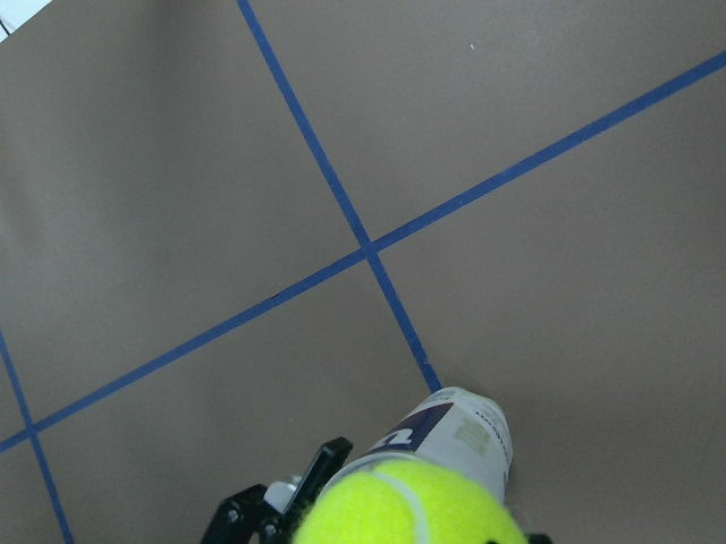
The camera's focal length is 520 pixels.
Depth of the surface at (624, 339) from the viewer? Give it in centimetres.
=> 38.0 cm.
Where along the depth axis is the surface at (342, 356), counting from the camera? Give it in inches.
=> 17.6 in.
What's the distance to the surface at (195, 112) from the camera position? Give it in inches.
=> 19.5 in.
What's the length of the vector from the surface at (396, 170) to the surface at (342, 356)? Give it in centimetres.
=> 16.3 cm.
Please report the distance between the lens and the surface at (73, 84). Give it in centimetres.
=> 54.0 cm.
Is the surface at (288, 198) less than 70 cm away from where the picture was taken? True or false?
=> True.
